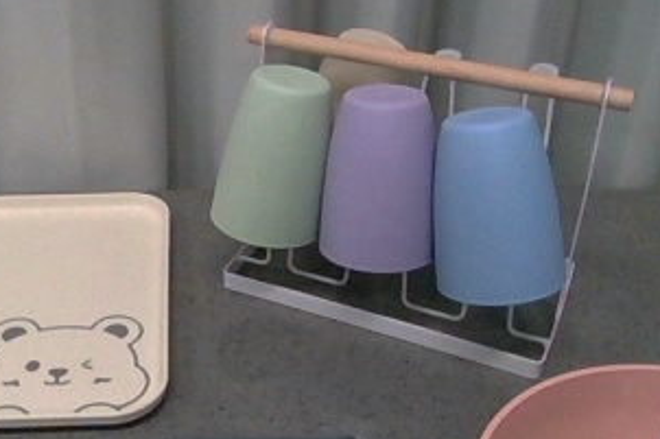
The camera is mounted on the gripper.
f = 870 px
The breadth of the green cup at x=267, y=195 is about 7.0 cm.
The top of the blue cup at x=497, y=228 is 16.6 cm above the tabletop.
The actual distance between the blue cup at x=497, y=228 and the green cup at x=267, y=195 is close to 15.0 cm.
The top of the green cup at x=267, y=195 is 16.6 cm above the tabletop.
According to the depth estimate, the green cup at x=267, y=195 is 58.1 cm from the camera.
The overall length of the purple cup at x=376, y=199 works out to 11.8 cm.
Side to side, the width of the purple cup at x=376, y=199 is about 6.6 cm.
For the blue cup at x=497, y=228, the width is 7.3 cm.
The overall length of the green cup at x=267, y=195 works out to 12.2 cm.
